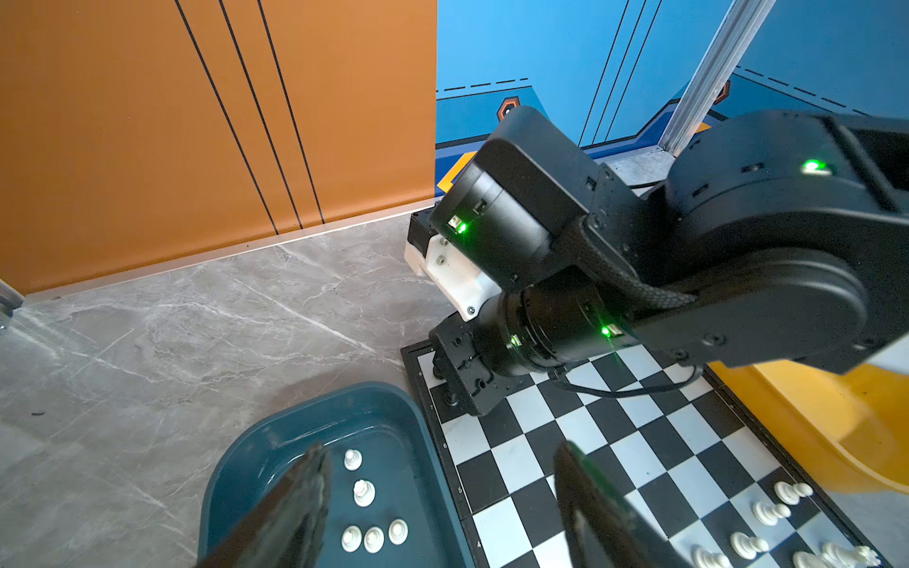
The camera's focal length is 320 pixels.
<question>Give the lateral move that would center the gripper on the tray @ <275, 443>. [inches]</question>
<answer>To line the gripper up with the tray @ <275, 443>, it needs to move 5.7 inches left.</answer>
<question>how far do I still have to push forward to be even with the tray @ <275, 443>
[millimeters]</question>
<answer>Along the gripper's pointing direction, the tray @ <275, 443> lies ahead of the fingertips by 129 millimeters.</answer>
